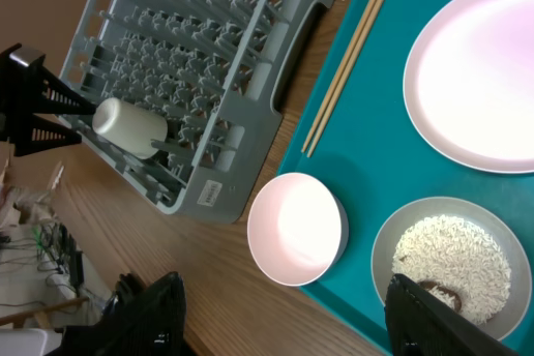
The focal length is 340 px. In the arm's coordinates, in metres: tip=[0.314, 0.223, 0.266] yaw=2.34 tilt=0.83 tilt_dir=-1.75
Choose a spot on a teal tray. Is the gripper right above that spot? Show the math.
Teal tray: pixel (375, 162)
Where the gripper would land: (436, 257)
Offset right in the picture ≈ -0.058 m
Offset up in the picture ≈ 0.098 m
Picture right, in the arm's axes = (cos(yaw), sin(yaw)) = (cos(2.34), sin(2.34)) = (-0.696, 0.718)
Picture up, in the arm's axes = (-sin(yaw), cos(yaw)) = (-0.718, -0.696)
Move = offset right × picture right + offset up × picture up = -0.058 × (-0.696, 0.718) + 0.098 × (-0.718, -0.696) = (-0.030, -0.110) m
New position = tip + move = (0.314, 0.223) + (-0.030, -0.110) = (0.284, 0.113) m
Length of the move = √((-0.030)² + (-0.110)²) = 0.114 m
Lined up (within 0.02 m)? 0.114 ≥ 0.02, so no
